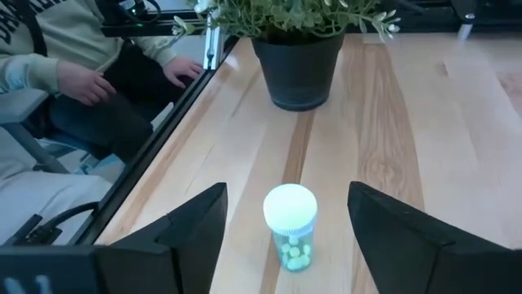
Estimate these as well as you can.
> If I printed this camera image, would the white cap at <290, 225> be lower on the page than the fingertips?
Yes.
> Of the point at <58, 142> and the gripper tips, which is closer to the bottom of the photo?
The gripper tips.
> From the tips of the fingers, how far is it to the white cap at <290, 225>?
About 2.3 cm.
